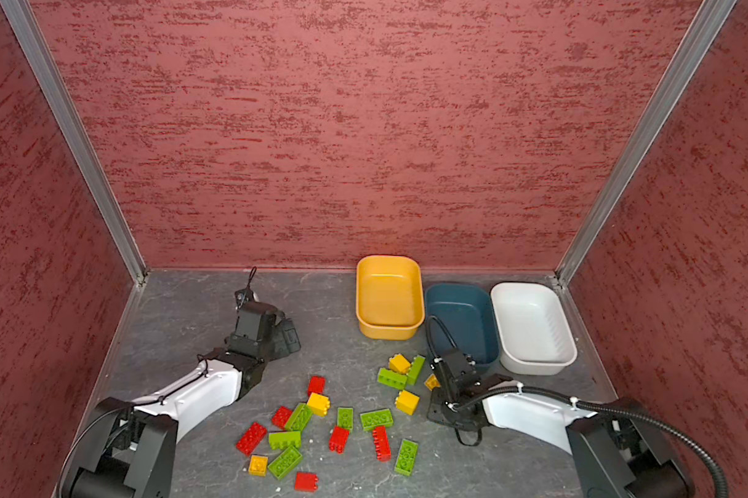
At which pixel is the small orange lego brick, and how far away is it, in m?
(258, 466), 0.884 m
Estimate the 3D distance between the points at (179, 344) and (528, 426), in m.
0.805
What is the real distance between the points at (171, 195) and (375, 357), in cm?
63.1
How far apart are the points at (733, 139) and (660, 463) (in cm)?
62.4
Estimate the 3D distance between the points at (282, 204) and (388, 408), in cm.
54.9
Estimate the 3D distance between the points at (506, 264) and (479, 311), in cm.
22.7
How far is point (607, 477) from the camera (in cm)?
47.1
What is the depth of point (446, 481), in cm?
87.6
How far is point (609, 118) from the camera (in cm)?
94.1
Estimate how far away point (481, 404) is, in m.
0.680
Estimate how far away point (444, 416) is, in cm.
86.6
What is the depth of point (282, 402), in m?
0.986
